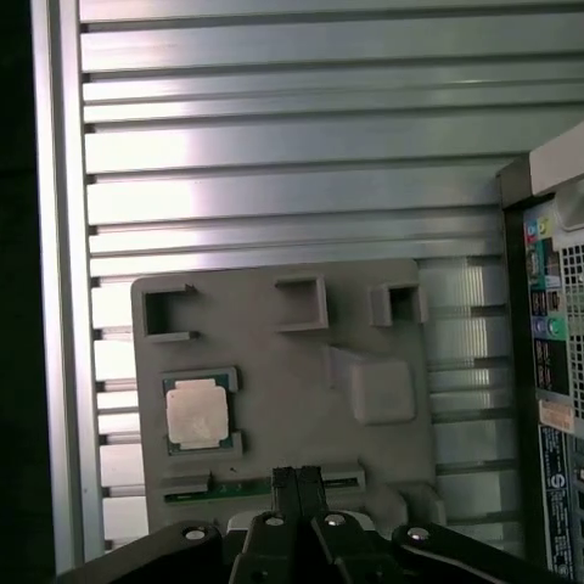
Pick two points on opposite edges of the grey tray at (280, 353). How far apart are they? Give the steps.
Real span ≈ 21.6 cm
Edge pixels: (140, 414), (427, 392)
Span in the image = √((427 − 140)² + (414 − 392)²) = 288 px
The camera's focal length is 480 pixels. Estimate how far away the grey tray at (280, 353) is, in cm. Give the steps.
Distance = focal length × real span ÷ span in the image = 480 × 21.6 ÷ 288 = 36.0 cm
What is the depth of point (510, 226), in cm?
35.6
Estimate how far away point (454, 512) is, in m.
0.367
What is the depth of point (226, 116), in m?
0.373
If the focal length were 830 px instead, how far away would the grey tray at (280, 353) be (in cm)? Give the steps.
Distance = focal length × real span ÷ span in the image = 830 × 21.6 ÷ 288 = 62.2 cm
